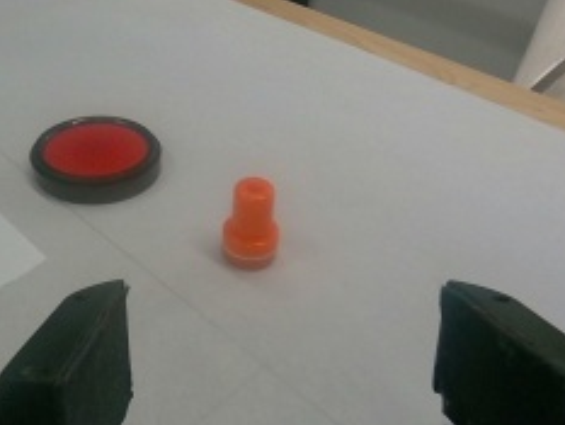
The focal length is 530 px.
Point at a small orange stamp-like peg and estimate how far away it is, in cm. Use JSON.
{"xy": [250, 222], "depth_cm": 23.0}
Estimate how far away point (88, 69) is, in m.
0.382
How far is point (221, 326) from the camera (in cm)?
22.1
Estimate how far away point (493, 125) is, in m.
0.362
